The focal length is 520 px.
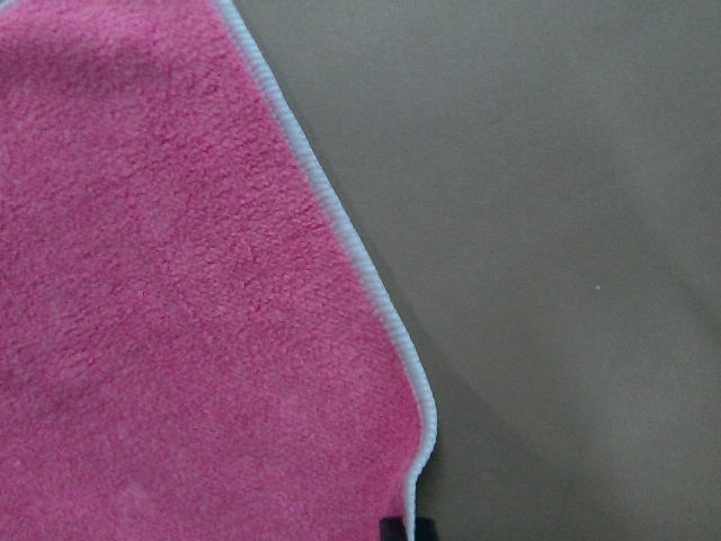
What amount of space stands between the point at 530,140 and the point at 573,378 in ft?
0.253

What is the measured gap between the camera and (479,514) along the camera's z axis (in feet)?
0.560

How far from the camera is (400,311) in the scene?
17.2 cm

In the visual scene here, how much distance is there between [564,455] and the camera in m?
0.167

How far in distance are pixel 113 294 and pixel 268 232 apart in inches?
2.39

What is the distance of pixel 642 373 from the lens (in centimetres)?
16.3

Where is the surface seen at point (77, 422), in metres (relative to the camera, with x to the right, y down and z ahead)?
(-0.102, 0.055, 0.187)

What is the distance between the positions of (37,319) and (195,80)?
0.337ft

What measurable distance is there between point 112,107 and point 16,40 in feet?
0.141

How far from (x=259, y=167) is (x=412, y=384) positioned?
8.9 cm

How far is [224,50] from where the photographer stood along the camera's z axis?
0.176 meters

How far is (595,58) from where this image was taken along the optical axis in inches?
6.38

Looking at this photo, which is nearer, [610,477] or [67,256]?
[610,477]

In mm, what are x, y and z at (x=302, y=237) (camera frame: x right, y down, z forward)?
(-20, -11, 175)

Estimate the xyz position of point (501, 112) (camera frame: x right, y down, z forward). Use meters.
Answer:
(0.045, -0.050, 0.166)

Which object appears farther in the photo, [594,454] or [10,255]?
[10,255]

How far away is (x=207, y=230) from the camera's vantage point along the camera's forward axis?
17.9 cm

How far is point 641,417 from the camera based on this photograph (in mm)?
164

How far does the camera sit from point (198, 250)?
0.179m

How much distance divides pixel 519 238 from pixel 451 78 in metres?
0.056

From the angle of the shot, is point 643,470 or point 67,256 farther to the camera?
point 67,256
